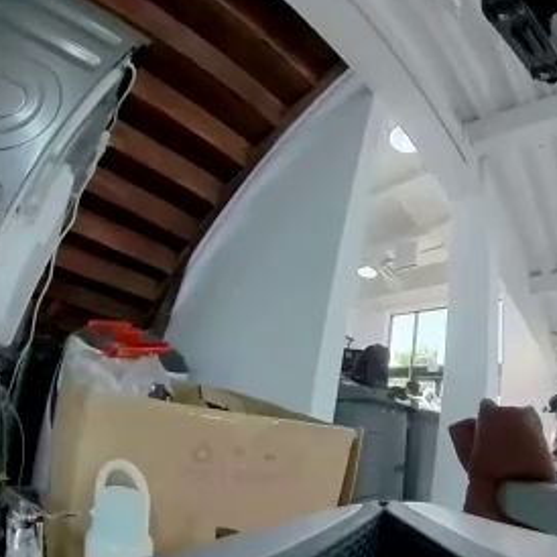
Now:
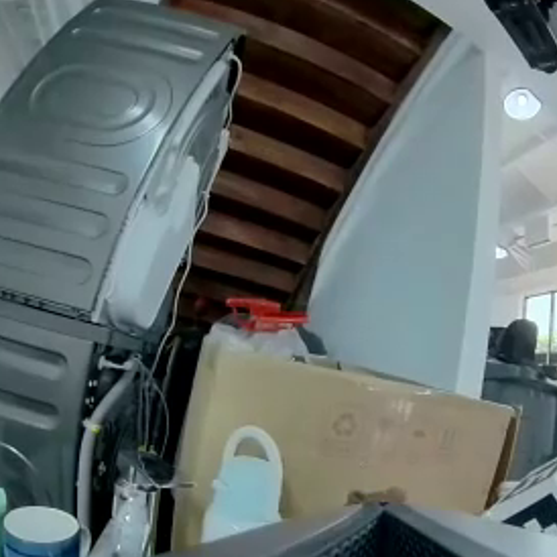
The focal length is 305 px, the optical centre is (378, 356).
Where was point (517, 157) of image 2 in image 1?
[393, 186]
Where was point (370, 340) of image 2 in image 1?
[233, 360]
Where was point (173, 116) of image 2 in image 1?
[58, 125]
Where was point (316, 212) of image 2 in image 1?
[187, 221]
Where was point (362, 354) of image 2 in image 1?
[221, 371]
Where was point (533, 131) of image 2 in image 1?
[414, 163]
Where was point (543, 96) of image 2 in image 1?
[418, 142]
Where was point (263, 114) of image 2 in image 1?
[150, 116]
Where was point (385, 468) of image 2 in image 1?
[239, 491]
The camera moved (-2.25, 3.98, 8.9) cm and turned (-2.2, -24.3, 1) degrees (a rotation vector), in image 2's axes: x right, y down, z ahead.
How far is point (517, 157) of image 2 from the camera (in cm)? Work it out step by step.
Same point in image 1: (393, 186)
Lens distortion: too large to triangulate
Depth ≈ 196.1 cm
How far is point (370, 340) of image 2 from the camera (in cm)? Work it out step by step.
Same point in image 1: (233, 360)
Lens distortion: too large to triangulate
Depth ≈ 128.2 cm
